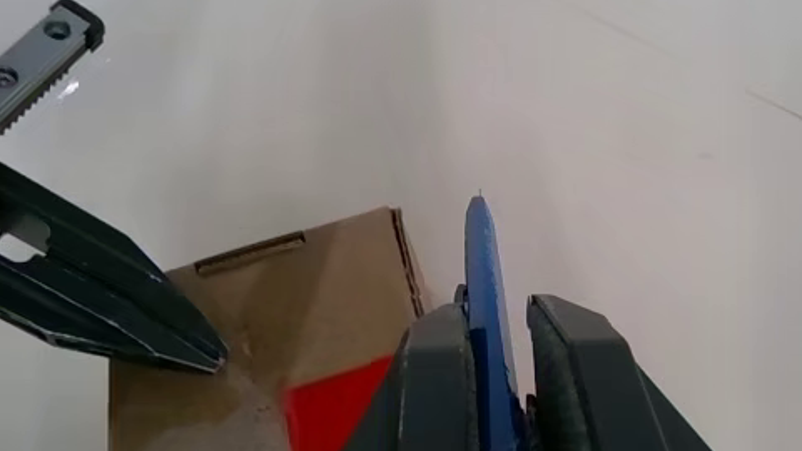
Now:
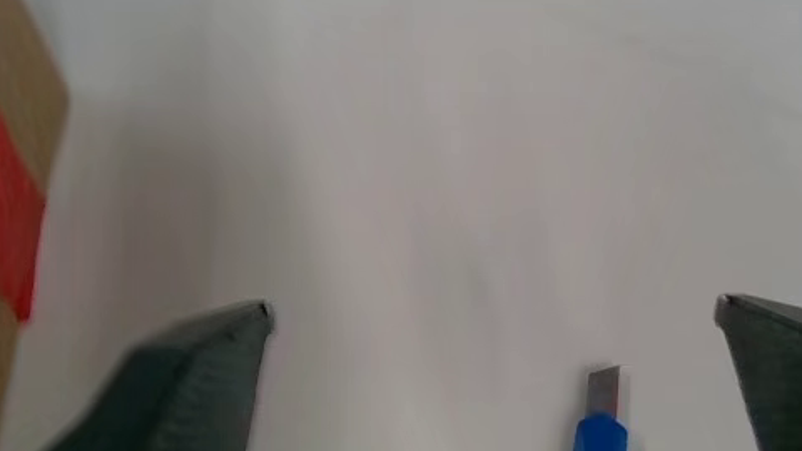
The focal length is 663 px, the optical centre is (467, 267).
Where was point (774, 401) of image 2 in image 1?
on the gripper
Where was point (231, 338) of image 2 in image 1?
on the gripper
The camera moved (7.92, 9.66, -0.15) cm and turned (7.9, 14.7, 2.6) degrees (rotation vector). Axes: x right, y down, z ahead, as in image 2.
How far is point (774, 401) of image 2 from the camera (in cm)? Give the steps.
Same point in image 1: it moves with the camera, so can't triangulate
Depth by eye ≈ 8.8 cm
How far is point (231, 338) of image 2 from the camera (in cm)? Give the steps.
Same point in image 1: it moves with the camera, so can't triangulate
Depth by eye ≈ 8.5 cm
